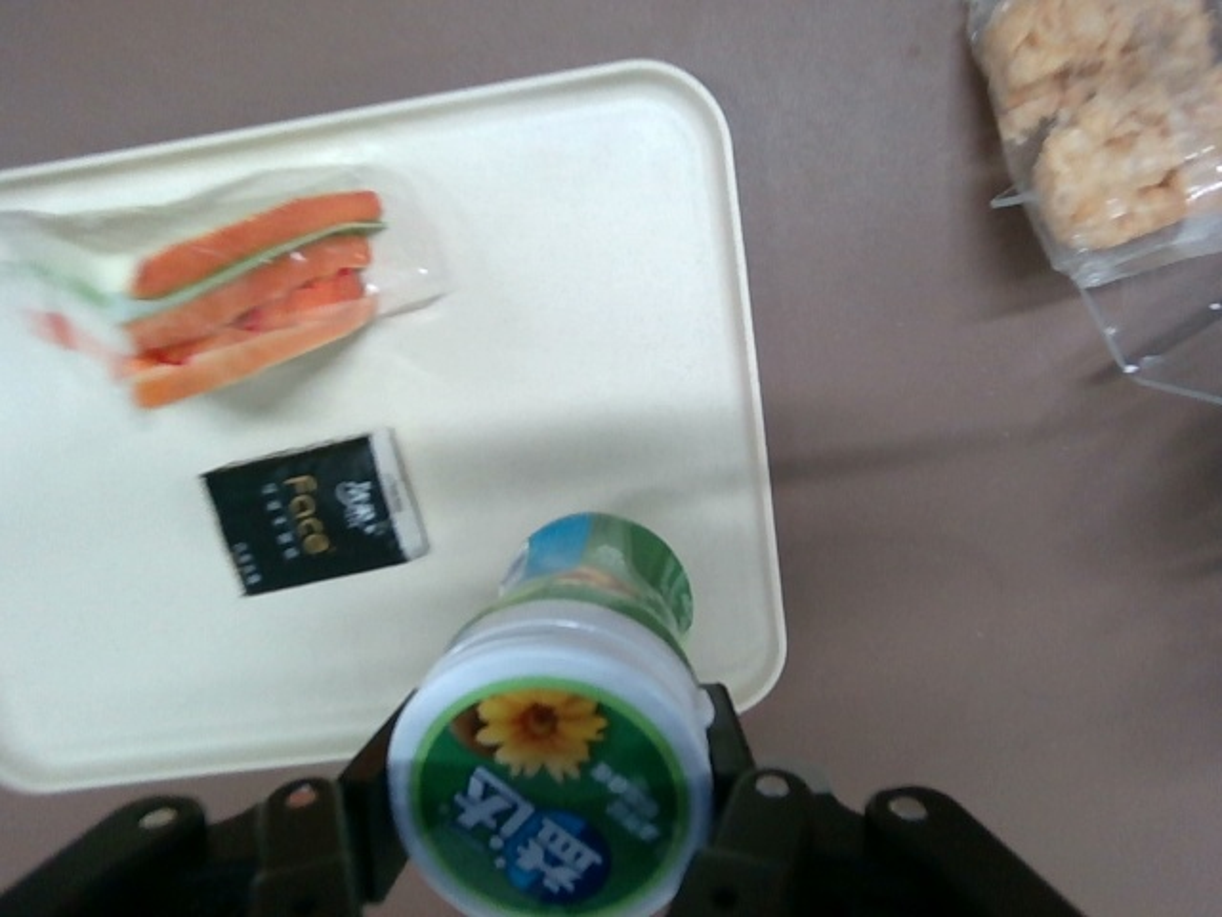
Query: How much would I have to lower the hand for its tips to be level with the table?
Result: I'd estimate 16.1 cm.
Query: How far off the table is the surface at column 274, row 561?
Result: Its height is 3.1 cm.
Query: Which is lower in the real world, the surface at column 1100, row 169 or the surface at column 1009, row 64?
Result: It's the surface at column 1009, row 64.
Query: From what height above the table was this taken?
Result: It's 30.0 cm up.
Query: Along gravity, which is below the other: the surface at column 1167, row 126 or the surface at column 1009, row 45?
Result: The surface at column 1009, row 45 is lower.
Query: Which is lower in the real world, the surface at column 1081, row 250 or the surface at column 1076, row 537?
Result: It's the surface at column 1076, row 537.
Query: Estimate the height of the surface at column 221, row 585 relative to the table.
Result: It's 0.0 cm up.
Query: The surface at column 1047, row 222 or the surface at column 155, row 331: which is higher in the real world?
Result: It's the surface at column 155, row 331.
